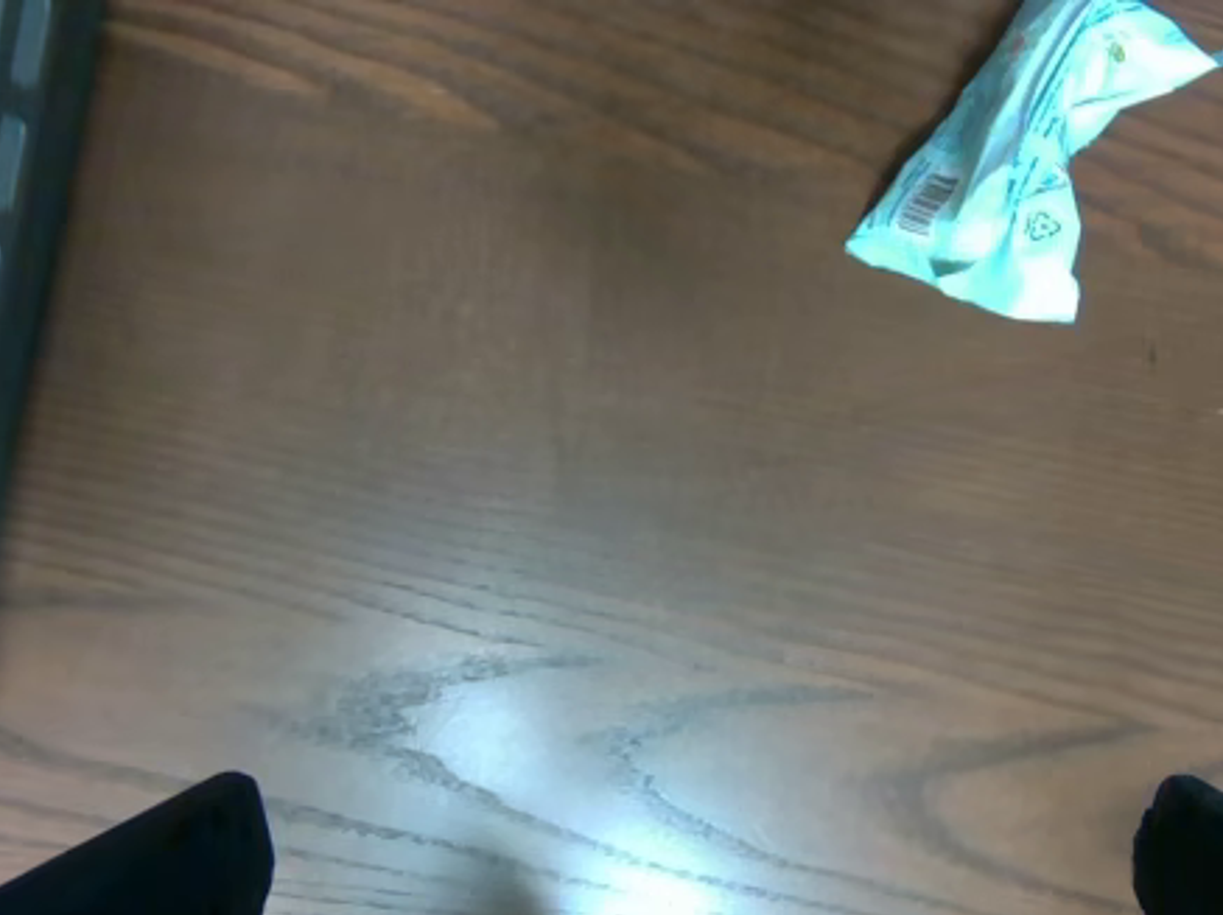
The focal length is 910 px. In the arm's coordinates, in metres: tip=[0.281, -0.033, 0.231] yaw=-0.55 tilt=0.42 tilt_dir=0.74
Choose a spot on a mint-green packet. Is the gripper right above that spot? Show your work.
Mint-green packet: at (1031, 169)
Where the gripper would land: (620, 562)
Offset right in the picture ≈ 0.128 m
Offset up in the picture ≈ 0.131 m
Picture right, in the arm's axes = (cos(yaw), sin(yaw)) = (cos(-0.55), sin(-0.55)) = (0.853, -0.523)
Picture up, in the arm's axes = (-sin(yaw), cos(yaw)) = (0.523, 0.853)
Move = offset right × picture right + offset up × picture up = 0.128 × (0.853, -0.523) + 0.131 × (0.523, 0.853) = (0.178, 0.045) m
New position = tip + move = (0.281, -0.033) + (0.178, 0.045) = (0.459, 0.012) m
Length of the move = √(0.178² + 0.045²) = 0.184 m
Lined up (within 0.02 m)? 0.184 ≥ 0.02, so no
